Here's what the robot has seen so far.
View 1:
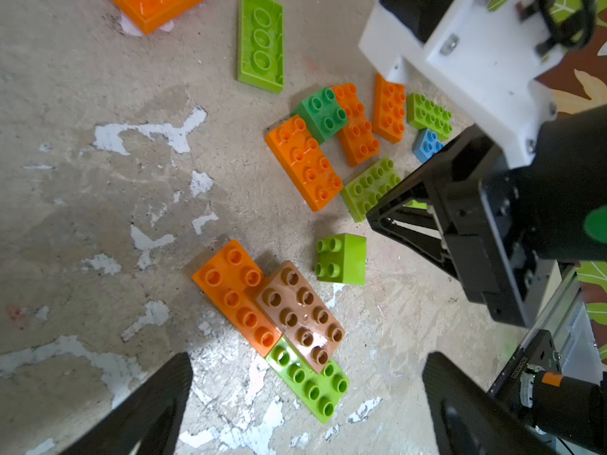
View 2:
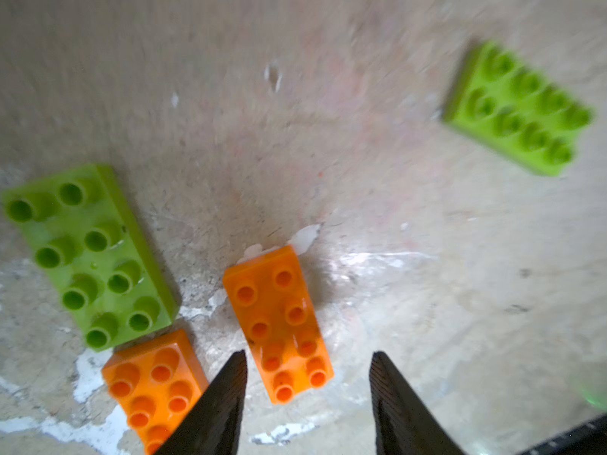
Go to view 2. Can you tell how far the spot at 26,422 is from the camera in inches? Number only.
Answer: 4.6
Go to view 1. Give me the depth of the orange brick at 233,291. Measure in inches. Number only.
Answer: 5.9
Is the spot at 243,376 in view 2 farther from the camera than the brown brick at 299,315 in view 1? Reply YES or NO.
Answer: NO.
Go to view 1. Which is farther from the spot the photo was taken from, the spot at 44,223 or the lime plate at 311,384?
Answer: lime plate at 311,384
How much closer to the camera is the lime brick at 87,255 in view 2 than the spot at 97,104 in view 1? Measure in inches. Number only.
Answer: 1.7
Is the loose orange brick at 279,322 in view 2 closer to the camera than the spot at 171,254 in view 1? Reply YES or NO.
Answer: YES.
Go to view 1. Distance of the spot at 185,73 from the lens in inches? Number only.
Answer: 6.5
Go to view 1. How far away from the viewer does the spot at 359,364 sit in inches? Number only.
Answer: 8.0
